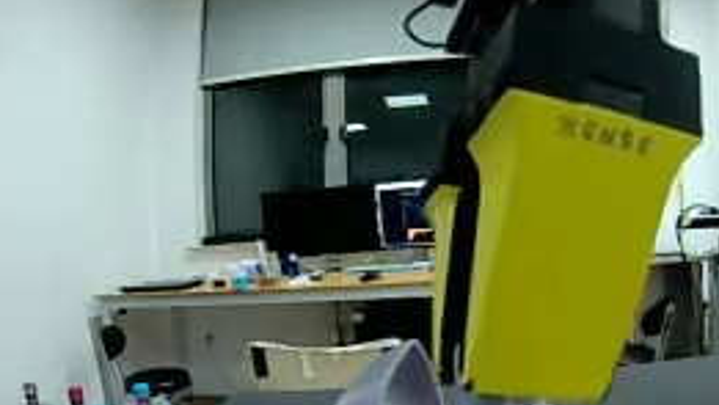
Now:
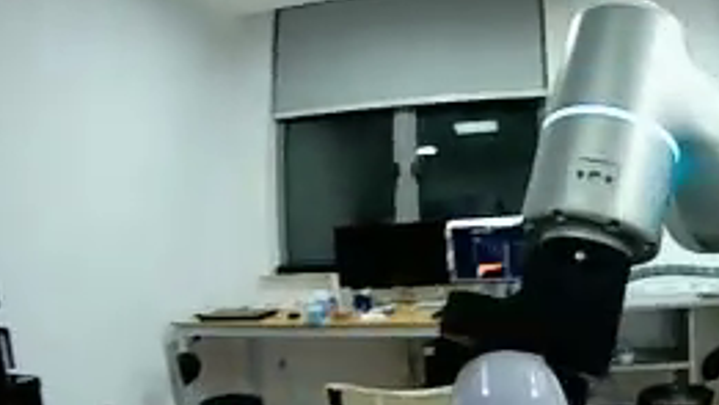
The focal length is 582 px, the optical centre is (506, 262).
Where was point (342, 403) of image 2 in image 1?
[267, 363]
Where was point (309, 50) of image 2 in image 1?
[239, 15]
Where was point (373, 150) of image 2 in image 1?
[301, 116]
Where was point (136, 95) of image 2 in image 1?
[62, 57]
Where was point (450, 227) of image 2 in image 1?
[379, 190]
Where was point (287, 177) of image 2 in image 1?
[214, 145]
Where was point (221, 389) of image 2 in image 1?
[147, 364]
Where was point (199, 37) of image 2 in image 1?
[128, 1]
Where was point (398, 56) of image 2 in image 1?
[327, 19]
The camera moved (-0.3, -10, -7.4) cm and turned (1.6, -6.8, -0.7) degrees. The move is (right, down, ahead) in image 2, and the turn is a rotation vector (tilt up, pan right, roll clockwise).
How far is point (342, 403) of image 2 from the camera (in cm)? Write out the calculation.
Match in image 1: (267, 363)
Lens distortion: too large to triangulate
Depth ≈ 160.1 cm
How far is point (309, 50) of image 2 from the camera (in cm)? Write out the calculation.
Match in image 1: (239, 15)
Lens distortion: too large to triangulate
Depth ≈ 305.8 cm
